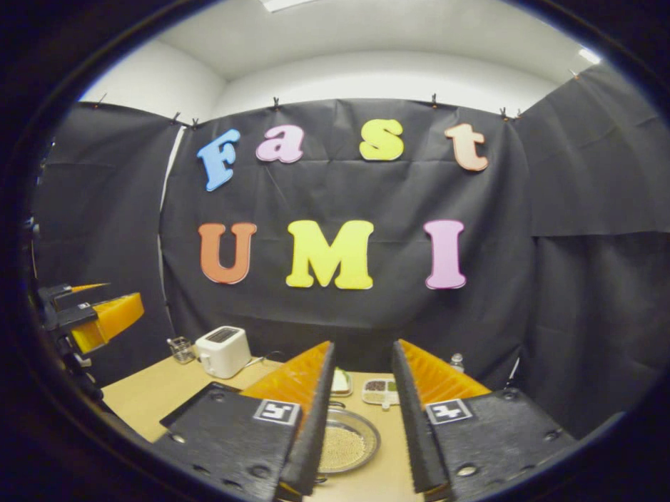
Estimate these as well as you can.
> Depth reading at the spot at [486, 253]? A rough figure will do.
approx. 795 mm
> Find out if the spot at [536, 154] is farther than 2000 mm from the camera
no
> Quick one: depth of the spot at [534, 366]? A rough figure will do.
approx. 578 mm
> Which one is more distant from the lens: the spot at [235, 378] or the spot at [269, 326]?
the spot at [269, 326]
